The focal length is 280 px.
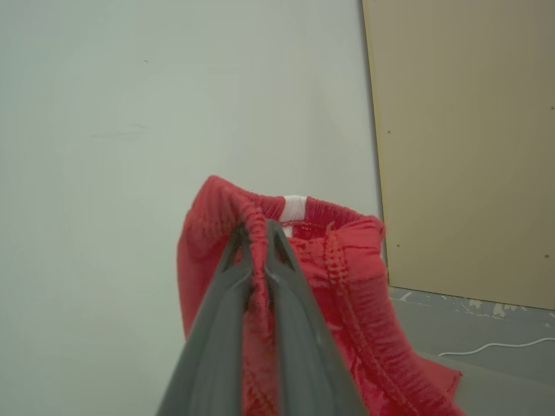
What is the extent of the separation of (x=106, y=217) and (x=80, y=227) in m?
0.039

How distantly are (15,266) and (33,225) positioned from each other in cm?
5.5

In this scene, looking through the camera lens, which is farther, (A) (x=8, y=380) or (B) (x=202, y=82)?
(B) (x=202, y=82)

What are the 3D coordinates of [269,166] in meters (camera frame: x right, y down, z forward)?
(-0.020, -0.101, 0.688)

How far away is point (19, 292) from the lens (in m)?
0.303

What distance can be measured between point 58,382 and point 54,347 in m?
0.049

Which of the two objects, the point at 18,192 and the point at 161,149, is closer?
the point at 18,192

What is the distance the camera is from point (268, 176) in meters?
0.682

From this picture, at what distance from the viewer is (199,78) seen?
1.758ft

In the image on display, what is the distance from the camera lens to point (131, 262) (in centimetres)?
42.5

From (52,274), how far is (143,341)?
184 millimetres

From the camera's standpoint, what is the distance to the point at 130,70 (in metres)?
0.428

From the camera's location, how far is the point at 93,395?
1.182 feet

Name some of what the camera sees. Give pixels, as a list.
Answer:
- wooden panel [489,144]

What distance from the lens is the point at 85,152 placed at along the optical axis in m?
0.375

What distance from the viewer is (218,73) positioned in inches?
22.58

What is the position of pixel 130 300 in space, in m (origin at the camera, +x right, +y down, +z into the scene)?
(-0.236, 0.149, 0.419)

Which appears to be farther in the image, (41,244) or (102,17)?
(102,17)
